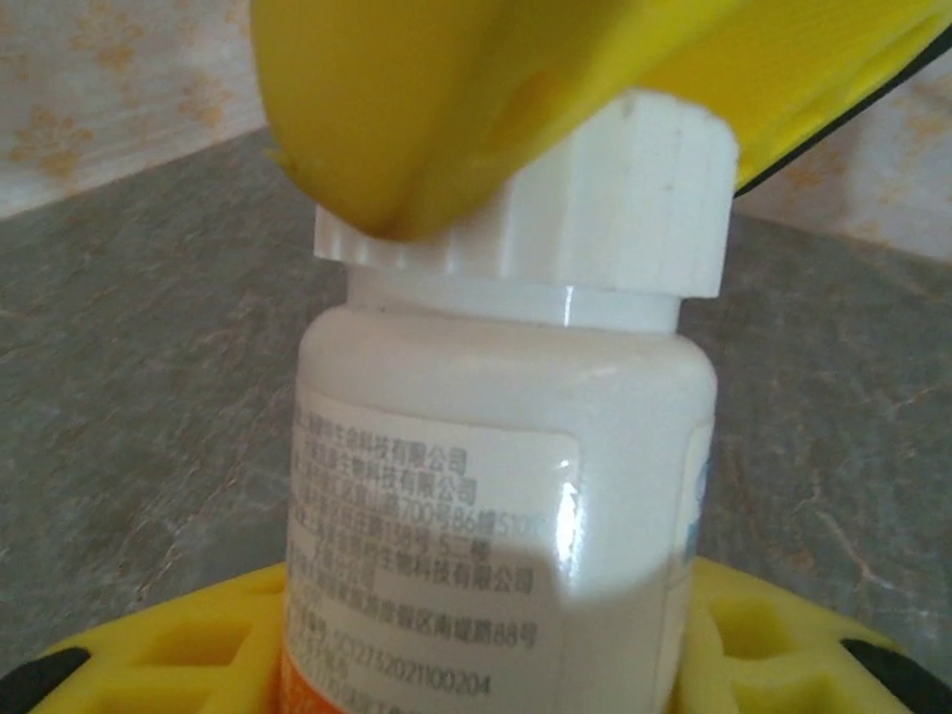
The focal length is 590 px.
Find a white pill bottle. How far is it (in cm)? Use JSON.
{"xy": [491, 448], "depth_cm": 5.1}
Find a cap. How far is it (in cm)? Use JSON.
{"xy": [625, 195], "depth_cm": 5.3}
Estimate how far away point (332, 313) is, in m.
0.062
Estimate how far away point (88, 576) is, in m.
0.219
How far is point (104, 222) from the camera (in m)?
0.423
